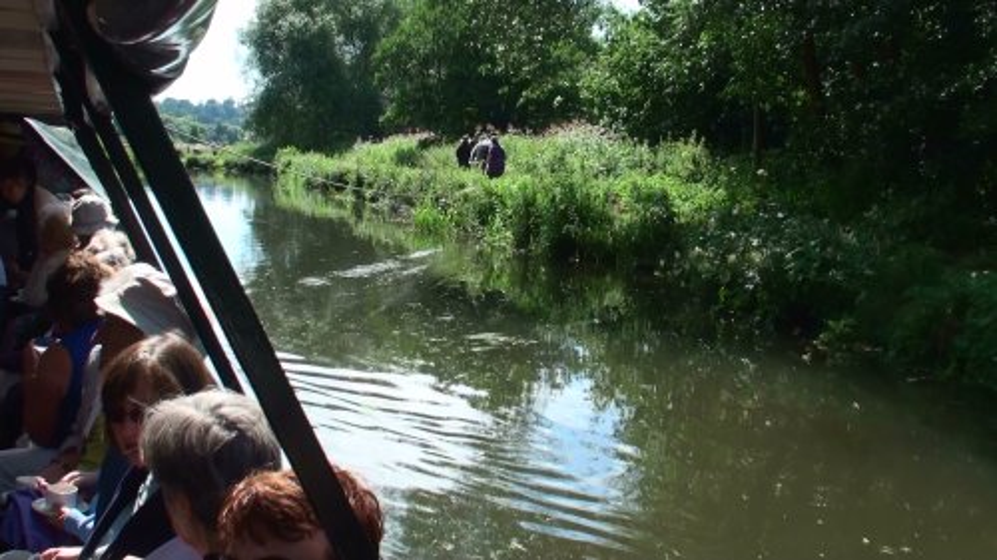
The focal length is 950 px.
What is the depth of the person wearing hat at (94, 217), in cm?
576.2
